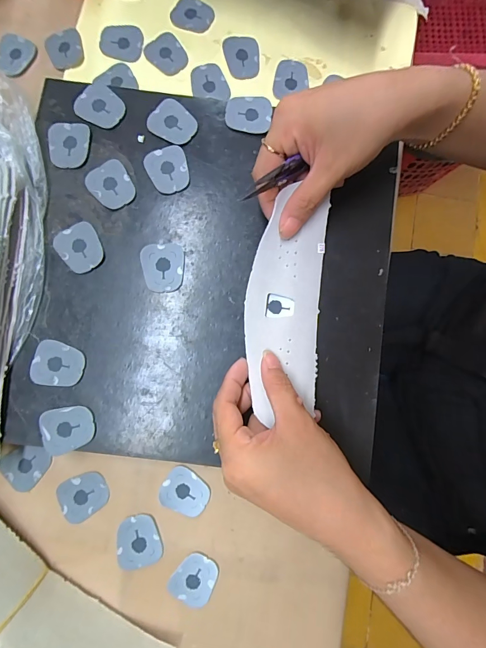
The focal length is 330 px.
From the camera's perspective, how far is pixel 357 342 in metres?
0.266

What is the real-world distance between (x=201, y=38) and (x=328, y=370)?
0.326 m

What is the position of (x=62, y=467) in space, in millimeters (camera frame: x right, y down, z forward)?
(-146, 117, 271)

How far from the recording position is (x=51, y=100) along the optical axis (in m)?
0.280

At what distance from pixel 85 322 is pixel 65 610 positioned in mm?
211

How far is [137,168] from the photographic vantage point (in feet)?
0.905

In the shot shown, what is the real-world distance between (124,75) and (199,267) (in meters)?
0.204

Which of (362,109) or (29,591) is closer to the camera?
(362,109)

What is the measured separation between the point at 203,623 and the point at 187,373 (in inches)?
7.69

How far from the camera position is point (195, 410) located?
0.258 m

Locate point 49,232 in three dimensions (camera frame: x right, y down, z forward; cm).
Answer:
(-15.6, -7.4, 26.9)

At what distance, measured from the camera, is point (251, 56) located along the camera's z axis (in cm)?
31.1

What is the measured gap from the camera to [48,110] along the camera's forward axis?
280 millimetres

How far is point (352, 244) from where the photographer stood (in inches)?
10.86

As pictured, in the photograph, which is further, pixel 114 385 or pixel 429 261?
pixel 429 261

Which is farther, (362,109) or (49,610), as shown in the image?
(49,610)

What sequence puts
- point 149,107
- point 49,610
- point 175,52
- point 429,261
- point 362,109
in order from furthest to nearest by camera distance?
point 429,261 > point 175,52 > point 149,107 > point 49,610 > point 362,109

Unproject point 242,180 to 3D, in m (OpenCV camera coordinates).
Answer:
(0.000, -0.119, 0.276)

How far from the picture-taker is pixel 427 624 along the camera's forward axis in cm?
19.4

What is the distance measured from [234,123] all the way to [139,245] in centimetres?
13.0

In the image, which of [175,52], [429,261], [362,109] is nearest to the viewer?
[362,109]

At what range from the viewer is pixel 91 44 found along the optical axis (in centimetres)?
30.9

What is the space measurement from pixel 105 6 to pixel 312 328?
1.179 feet
